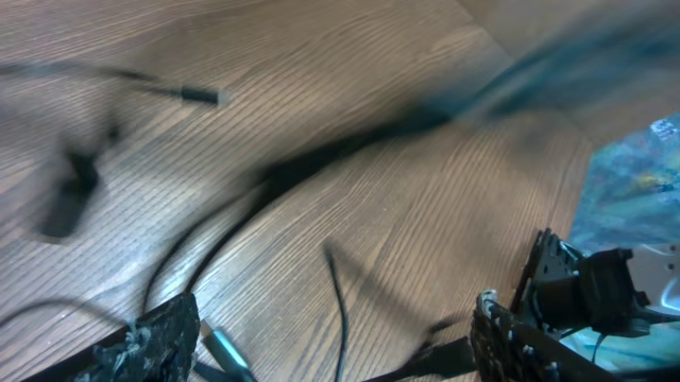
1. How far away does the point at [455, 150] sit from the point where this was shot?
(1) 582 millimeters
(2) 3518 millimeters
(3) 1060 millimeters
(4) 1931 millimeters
1
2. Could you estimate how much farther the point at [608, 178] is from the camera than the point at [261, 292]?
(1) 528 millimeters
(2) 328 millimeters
1
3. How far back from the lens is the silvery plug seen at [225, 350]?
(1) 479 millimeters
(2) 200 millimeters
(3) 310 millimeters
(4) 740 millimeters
3
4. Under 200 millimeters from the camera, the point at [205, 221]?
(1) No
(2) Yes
1
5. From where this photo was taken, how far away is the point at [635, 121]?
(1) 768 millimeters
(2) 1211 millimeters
1
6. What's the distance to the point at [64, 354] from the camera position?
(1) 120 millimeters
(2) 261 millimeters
2
